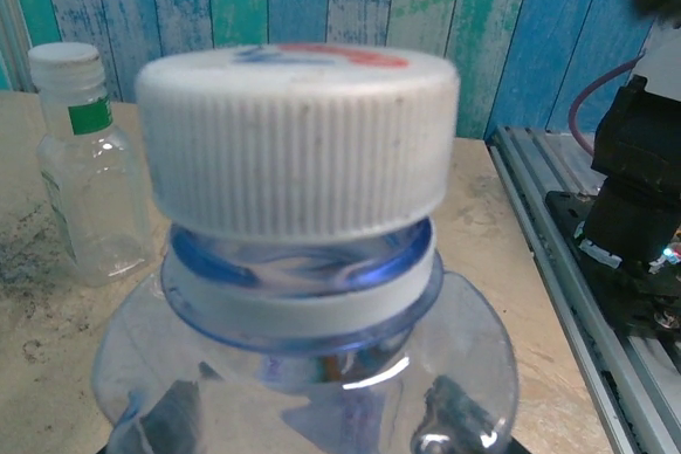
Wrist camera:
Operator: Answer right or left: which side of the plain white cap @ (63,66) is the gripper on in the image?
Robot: right
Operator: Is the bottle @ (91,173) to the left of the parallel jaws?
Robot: Yes
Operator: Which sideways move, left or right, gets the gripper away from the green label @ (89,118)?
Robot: right
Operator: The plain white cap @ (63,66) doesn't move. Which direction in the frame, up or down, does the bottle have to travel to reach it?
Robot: up
